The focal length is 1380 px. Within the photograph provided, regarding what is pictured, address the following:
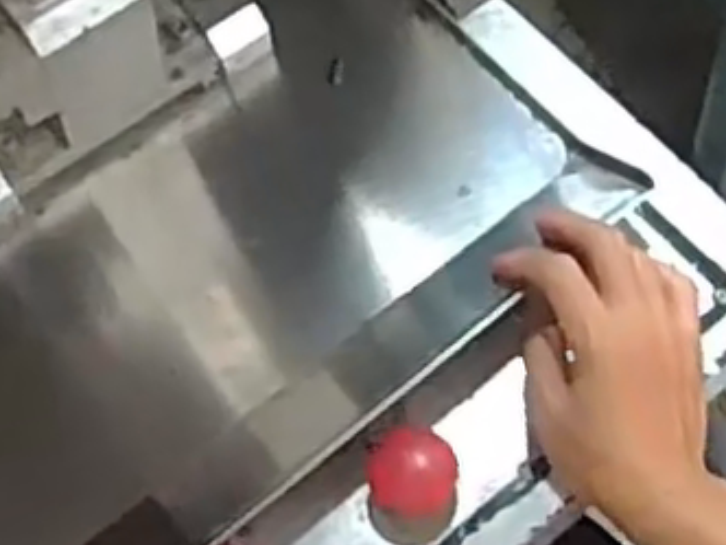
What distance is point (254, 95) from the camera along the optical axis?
74.2cm

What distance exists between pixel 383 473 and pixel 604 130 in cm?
21.1

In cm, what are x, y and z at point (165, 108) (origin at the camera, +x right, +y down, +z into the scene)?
(-10.0, -8.4, 71.4)

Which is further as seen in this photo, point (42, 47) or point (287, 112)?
point (287, 112)

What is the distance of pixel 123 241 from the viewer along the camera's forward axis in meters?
0.762

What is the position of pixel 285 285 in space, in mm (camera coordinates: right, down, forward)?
(-46, 8, 834)

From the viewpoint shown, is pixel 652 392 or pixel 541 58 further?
pixel 541 58

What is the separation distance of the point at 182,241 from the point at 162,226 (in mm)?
17

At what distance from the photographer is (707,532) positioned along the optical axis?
1.816 ft

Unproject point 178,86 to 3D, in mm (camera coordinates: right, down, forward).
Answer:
(-93, -94, 708)

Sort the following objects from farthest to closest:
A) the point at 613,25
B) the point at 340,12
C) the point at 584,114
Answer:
the point at 613,25 > the point at 340,12 > the point at 584,114

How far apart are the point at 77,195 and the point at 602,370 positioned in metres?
0.301

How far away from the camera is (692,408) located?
603 mm

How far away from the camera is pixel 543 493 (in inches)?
24.27

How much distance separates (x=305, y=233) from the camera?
822mm

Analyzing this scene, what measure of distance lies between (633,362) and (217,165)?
0.902 ft

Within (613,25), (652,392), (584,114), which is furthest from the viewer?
(613,25)

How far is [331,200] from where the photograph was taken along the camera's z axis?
2.691 ft

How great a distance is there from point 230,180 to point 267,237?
5.1 cm

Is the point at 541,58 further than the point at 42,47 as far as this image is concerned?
Yes

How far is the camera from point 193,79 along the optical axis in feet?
2.337

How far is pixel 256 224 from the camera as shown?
0.795m

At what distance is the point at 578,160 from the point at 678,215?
5.9 centimetres
